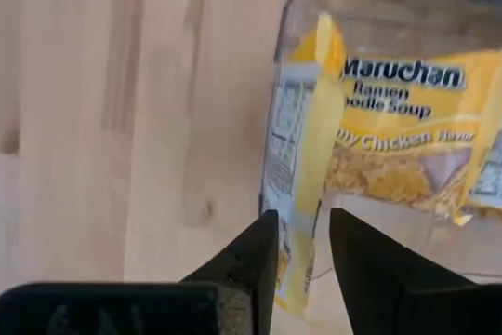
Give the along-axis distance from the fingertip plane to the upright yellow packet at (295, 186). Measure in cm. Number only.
1.0

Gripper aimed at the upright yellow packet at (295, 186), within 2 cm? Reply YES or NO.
YES

